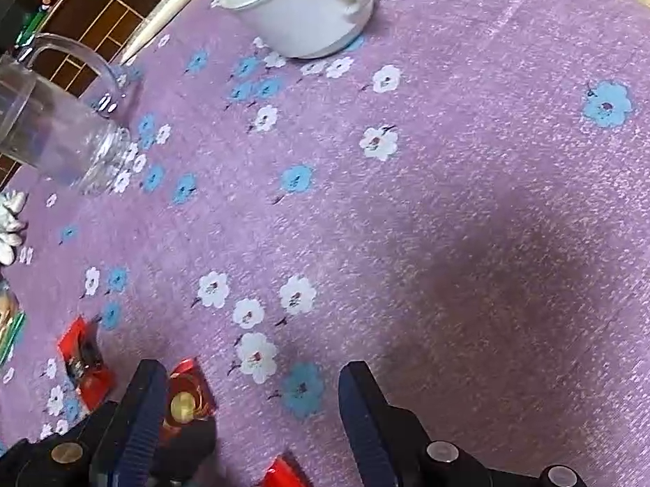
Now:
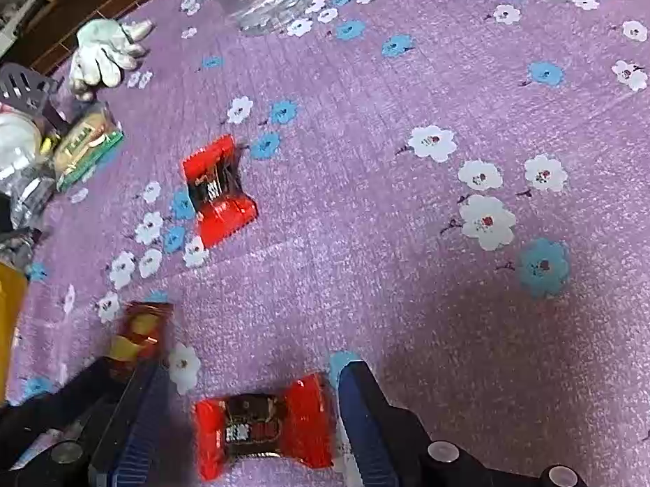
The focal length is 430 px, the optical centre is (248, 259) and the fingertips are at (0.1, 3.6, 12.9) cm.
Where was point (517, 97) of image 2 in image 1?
[272, 217]
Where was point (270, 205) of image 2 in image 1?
[121, 371]
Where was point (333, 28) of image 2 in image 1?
[143, 178]
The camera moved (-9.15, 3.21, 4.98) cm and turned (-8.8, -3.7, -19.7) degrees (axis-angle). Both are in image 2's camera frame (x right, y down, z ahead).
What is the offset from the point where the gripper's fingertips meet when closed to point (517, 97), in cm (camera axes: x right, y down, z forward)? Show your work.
In image 1: (272, 217)
Lens distortion: too large to triangulate
Depth by eye ≈ 16.9 cm
Right of the camera ≈ 13.2 cm
Down from the camera ≈ -7.9 cm
Offset = (right, down, depth) − fingertips = (13.2, -7.9, 16.9) − (0.1, 3.6, 12.9) = (13.1, -11.5, 4.0) cm
Between the fingers? no
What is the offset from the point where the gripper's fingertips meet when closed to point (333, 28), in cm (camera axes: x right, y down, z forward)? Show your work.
In image 1: (143, 178)
Lens distortion: too large to triangulate
Depth by eye ≈ 27.8 cm
Right of the camera ≈ 6.2 cm
Down from the camera ≈ -16.9 cm
Offset = (right, down, depth) − fingertips = (6.2, -16.9, 27.8) − (0.1, 3.6, 12.9) = (6.1, -20.5, 14.9) cm
Between the fingers? no
